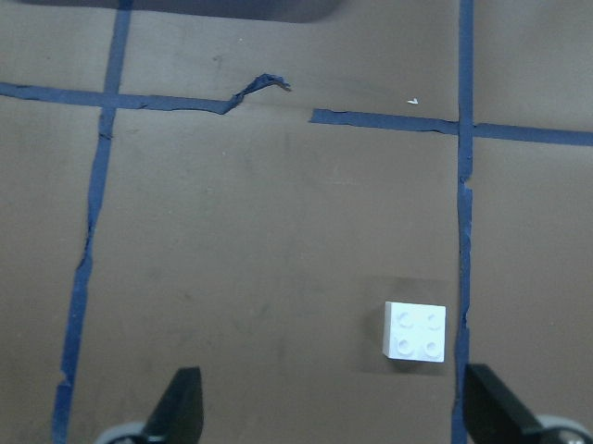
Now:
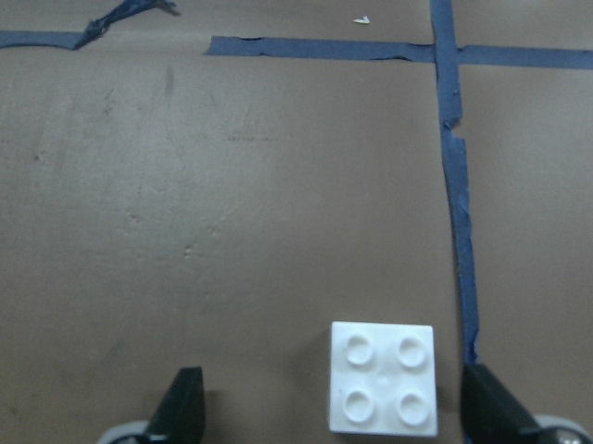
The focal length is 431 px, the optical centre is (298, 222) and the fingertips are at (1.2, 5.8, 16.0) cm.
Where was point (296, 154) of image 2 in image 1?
[368, 193]
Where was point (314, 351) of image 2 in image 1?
[376, 315]
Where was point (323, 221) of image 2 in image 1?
[384, 238]
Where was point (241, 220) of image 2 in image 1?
[335, 236]
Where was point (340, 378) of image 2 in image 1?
[395, 332]
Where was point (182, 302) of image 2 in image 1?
[301, 285]
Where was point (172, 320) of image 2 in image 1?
[296, 295]
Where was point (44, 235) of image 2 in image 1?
[218, 241]
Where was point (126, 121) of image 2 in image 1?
[260, 168]
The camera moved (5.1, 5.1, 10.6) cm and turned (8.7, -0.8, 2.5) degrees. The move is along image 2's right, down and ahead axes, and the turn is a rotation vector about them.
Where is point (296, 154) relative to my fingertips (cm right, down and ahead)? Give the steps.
In image 1: (368, 193)
Lens distortion: small
Without the rotation = (368, 193) rotated by (-8.7, 0.8, -2.5) degrees = (374, 255)
Parallax in y = 255 - 154 = 101 px
Pixels from centre = 255 - 222 = 33 px
Depth = (focal length * move down - pixels from centre * move ahead) / parallax = (431 * 5.1 - 33 * 10.6) / 101 = (2198.1 - 349.8) / 101 = 1848.3 / 101 = 18.3 cm
Right of the camera = (x - centre x) * depth / focal length = (296 - 298) * 18.3 / 431 = -0.1 cm
Down from the camera = (y - centre y) * depth / focal length = (154 - 222) * 18.3 / 431 = -2.9 cm
From the fingertips = (right, down, depth) - fingertips = (-0.1, -2.9, 18.3) - (1.2, 5.8, 16.0) = (-1.3, -8.7, 2.3) cm
If I closed now, would that point be between the fingertips? no
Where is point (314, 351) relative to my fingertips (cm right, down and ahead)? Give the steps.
In image 1: (376, 315)
Lens distortion: small
Without the rotation = (376, 315) rotated by (-8.7, 0.8, -2.5) degrees = (392, 383)
Parallax in x = 392 - 314 = 78 px
Pixels from centre = 392 - 298 = 94 px
Depth = (focal length * move right - pixels from centre * move ahead) / parallax = (431 * 5.1 - 94 * 10.6) / 78 = (2198.1 - 996.4) / 78 = 1201.7 / 78 = 15.4 cm
Right of the camera = (x - centre x) * depth / focal length = (314 - 298) * 15.4 / 431 = 0.6 cm
Down from the camera = (y - centre y) * depth / focal length = (351 - 222) * 15.4 / 431 = 4.6 cm
From the fingertips = (right, down, depth) - fingertips = (0.6, 4.6, 15.4) - (1.2, 5.8, 16.0) = (-0.6, -1.2, -0.6) cm
If I closed now, would that point be between the fingertips? maybe
